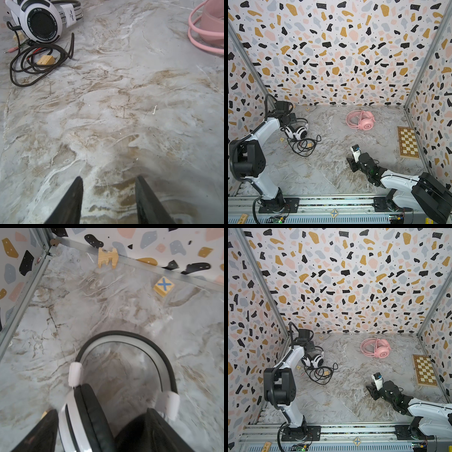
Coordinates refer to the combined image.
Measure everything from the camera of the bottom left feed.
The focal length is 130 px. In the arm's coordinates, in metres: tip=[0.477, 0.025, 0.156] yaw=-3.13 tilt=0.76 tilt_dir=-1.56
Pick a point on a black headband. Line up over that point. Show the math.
Black headband: at (139, 342)
Going straight down, the gripper lands at: (101, 407)
Gap right in the image ≈ 0.069 m
Gap up in the image ≈ 0.092 m
Image right, in the arm's axes = (cos(yaw), sin(yaw)) = (cos(-3.13), sin(-3.13)) = (-1.000, -0.012)
Image up, in the arm's axes = (-sin(yaw), cos(yaw)) = (0.012, -1.000)
Move = gap right × image right + gap up × image up = 0.069 × (-1.000, -0.012) + 0.092 × (0.012, -1.000) = (-0.068, -0.093) m
Goal = tip + move = (0.477, 0.025) + (-0.068, -0.093) = (0.409, -0.068) m
Length of the move = √((-0.068)² + (-0.093)²) = 0.115 m
Lined up before the move (within 0.02 m)? 0.115 ≥ 0.02, so no
